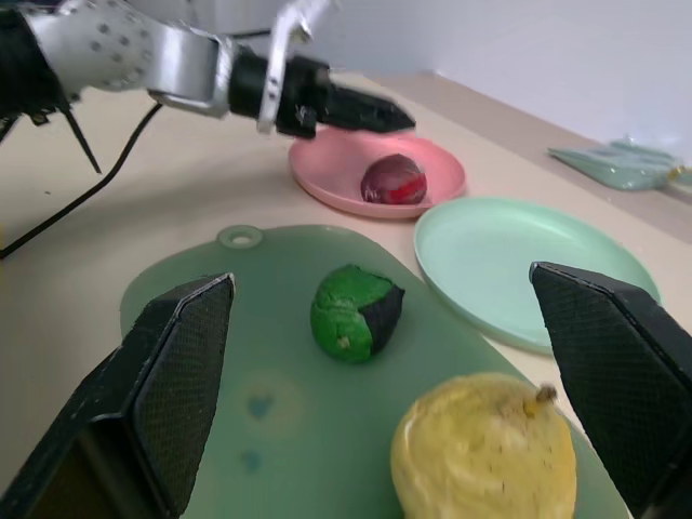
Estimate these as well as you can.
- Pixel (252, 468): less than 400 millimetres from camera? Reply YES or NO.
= YES
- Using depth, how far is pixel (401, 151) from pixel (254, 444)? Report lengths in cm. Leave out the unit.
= 38.5
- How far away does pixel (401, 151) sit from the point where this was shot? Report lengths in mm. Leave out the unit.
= 508
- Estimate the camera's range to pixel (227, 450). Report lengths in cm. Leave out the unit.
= 21.2
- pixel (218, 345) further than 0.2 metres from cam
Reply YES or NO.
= NO
